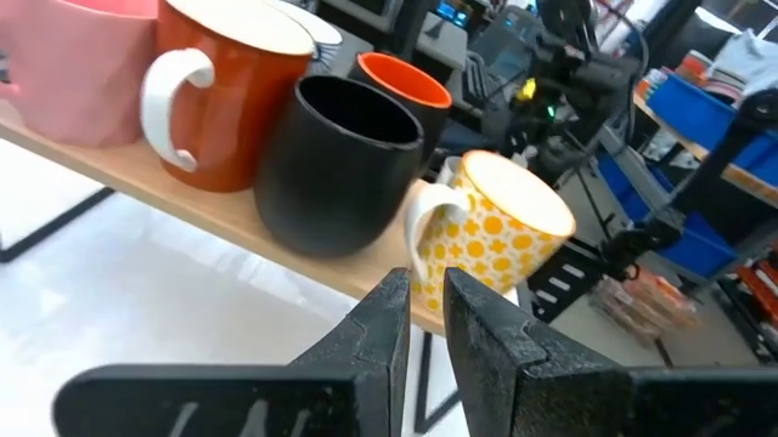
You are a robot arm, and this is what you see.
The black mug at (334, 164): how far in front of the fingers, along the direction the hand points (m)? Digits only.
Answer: 0.127
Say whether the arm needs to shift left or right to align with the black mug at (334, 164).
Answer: left
